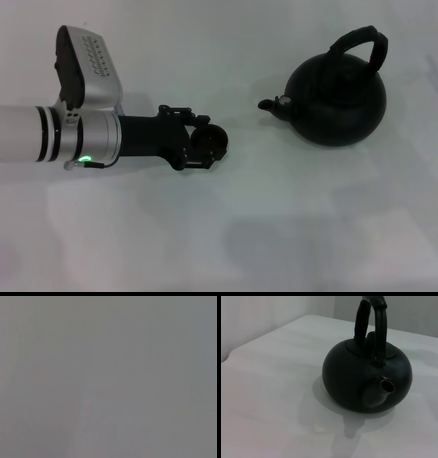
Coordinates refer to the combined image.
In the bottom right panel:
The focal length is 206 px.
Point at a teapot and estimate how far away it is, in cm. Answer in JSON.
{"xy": [357, 383], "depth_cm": 25.8}
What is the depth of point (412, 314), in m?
0.82
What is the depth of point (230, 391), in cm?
32.5
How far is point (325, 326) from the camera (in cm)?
64.8
